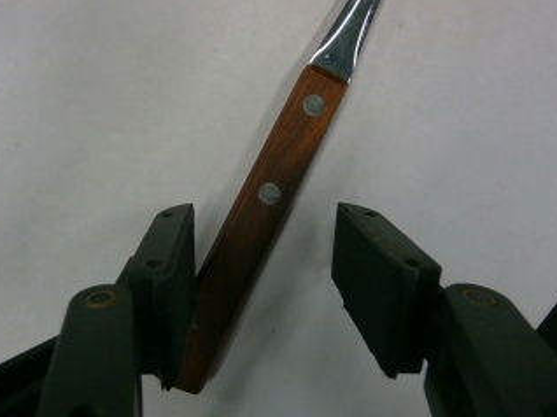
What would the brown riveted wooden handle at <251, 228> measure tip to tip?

Roughly 3.8 inches.

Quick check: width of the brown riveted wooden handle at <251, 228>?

Something like 0.6 inches.

